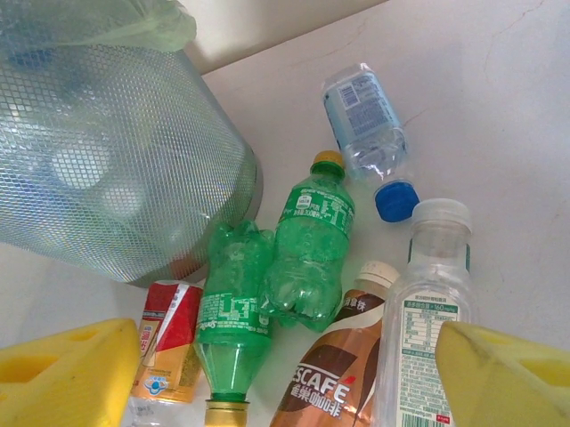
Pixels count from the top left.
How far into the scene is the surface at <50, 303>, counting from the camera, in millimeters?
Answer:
453 mm
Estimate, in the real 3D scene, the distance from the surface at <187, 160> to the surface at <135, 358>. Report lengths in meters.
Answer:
0.205 m
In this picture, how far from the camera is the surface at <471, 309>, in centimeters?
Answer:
19.5 cm
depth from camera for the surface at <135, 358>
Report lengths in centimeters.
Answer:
9.4 cm
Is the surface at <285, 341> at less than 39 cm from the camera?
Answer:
yes
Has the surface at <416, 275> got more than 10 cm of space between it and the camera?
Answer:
yes
